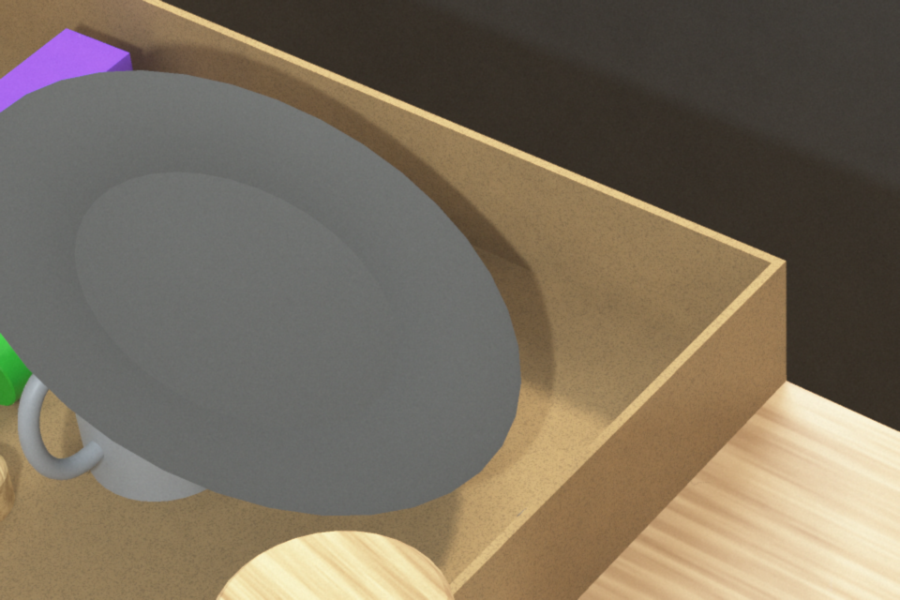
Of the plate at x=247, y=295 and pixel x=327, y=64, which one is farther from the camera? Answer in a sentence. The more distant is pixel x=327, y=64.
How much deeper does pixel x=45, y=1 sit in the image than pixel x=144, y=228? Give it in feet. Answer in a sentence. Depth difference is 0.9 ft.
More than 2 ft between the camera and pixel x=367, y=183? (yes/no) Yes.
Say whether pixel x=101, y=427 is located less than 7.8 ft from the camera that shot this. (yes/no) Yes.
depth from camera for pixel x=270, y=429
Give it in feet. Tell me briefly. 3.8 ft.
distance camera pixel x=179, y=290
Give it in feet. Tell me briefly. Somewhere near 3.9 ft.
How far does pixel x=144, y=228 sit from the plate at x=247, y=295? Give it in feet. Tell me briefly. About 0.2 ft, straight-line.
